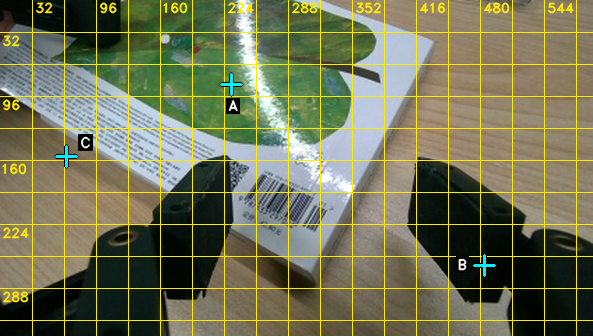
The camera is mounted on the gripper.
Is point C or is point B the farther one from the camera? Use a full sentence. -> Of point C and point B, the more remote from the camera is point C.
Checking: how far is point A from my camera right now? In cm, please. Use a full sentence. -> The distance from the camera to point A is 14.5 centimetres.
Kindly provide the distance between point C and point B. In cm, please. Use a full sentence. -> Point B lies at a distance from point C of about 19.2 centimetres.
